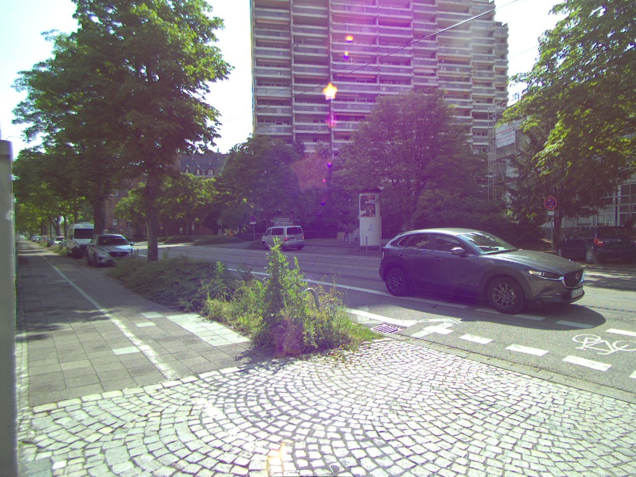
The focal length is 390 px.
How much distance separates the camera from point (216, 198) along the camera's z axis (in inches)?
2454

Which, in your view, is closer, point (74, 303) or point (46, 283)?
point (74, 303)

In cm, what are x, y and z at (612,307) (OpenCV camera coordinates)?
(534, 119, 713)

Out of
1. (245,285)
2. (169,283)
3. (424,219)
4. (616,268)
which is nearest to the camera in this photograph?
(245,285)

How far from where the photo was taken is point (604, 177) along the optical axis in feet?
67.0

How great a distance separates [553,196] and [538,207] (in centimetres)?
340

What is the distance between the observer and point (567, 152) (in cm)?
1751

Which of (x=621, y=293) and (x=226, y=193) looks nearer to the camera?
(x=621, y=293)

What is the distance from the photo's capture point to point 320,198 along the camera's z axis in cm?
4903

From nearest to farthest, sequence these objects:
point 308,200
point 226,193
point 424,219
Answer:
point 424,219 → point 308,200 → point 226,193

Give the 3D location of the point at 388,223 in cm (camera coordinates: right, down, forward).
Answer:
(610, -122, 3393)

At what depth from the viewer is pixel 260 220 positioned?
56279 mm

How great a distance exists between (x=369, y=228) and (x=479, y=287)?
64.8 feet

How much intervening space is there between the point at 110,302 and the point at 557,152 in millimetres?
18161

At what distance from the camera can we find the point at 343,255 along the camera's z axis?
21162mm

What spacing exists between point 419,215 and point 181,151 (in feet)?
66.8

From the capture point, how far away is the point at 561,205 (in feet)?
71.2

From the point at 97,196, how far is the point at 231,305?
2138 cm

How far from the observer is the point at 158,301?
840 cm

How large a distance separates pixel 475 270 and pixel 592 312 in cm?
199

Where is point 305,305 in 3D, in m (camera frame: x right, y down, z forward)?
(-0.22, 1.17, 7.11)

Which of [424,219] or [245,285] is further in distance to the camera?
[424,219]

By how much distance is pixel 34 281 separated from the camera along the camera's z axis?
11.9m
